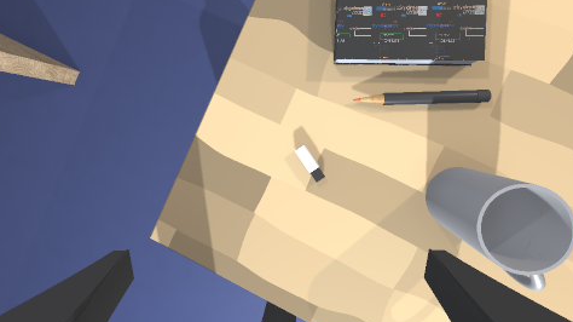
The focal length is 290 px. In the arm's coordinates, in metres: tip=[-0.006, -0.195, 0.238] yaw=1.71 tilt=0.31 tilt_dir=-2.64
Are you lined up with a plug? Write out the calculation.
Plug: pixel (310, 162)
Going straight down, the gripper lands at: (302, 169)
Gap right in the picture: about 0.008 m
Gap up in the picture: about 0.009 m
Picture right, in the arm's axes = (cos(yaw), sin(yaw)) = (cos(1.71), sin(1.71)) = (-0.139, 0.990)
Picture up, in the arm's axes = (-sin(yaw), cos(yaw)) = (-0.990, -0.139)
Move = gap right * picture right + gap up * picture up = 0.008 * (-0.139, 0.990) + 0.009 * (-0.990, -0.139) = (-0.010, 0.007) m
New position = tip + move = (-0.006, -0.195) + (-0.010, 0.007) = (-0.016, -0.188) m
Length of the move = sqrt((-0.010)^2 + 0.007^2) = 0.012 m
Lined up (within 0.02 m)? 0.012 < 0.02, so yes
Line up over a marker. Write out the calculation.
Marker: pixel (429, 97)
Going straight down, the gripper lands at: (302, 169)
Gap right in the picture: about 0.143 m
Gap up in the picture: about 0.084 m
Picture right, in the arm's axes = (cos(yaw), sin(yaw)) = (cos(1.71), sin(1.71)) = (-0.139, 0.990)
Picture up, in the arm's axes = (-sin(yaw), cos(yaw)) = (-0.990, -0.139)
Move = gap right * picture right + gap up * picture up = 0.143 * (-0.139, 0.990) + 0.084 * (-0.990, -0.139) = (-0.103, 0.130) m
New position = tip + move = (-0.006, -0.195) + (-0.103, 0.130) = (-0.109, -0.065) m
Length of the move = sqrt((-0.103)^2 + 0.130^2) = 0.166 m
Lined up before moving (within 0.02 m)? 0.166 >= 0.02, so no
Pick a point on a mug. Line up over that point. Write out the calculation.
Mug: pixel (508, 223)
Going straight down, the gripper lands at: (302, 169)
Gap right in the picture: about 0.209 m
Gap up in the picture: about -0.049 m
Picture right, in the arm's axes = (cos(yaw), sin(yaw)) = (cos(1.71), sin(1.71)) = (-0.139, 0.990)
Picture up, in the arm's axes = (-sin(yaw), cos(yaw)) = (-0.990, -0.139)
Move = gap right * picture right + gap up * picture up = 0.209 * (-0.139, 0.990) + (-0.049) * (-0.990, -0.139) = (0.019, 0.214) m
New position = tip + move = (-0.006, -0.195) + (0.019, 0.214) = (0.013, 0.019) m
Length of the move = sqrt(0.019^2 + 0.214^2) = 0.215 m
Lined up before moving (within 0.02 m)? 0.215 >= 0.02, so no
